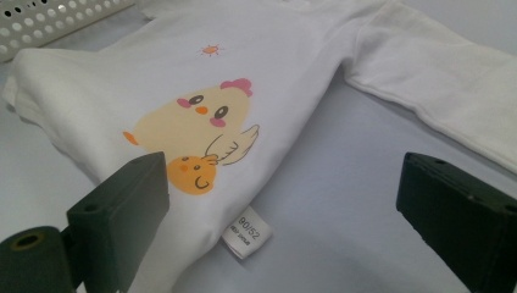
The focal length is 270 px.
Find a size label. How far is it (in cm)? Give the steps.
Location: (248, 232)
Edge pixels: (230, 250), (261, 219)
Size in the image = sqrt((261 - 230)^2 + (250 - 219)^2) = 44 px
True size ≈ 2.3 cm
Distance from the camera = focal length * true size / size in the image = 270 * 2.3 / 44 = 14.1 cm
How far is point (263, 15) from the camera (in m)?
0.315
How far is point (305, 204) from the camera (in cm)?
15.1
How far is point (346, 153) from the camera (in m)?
0.170
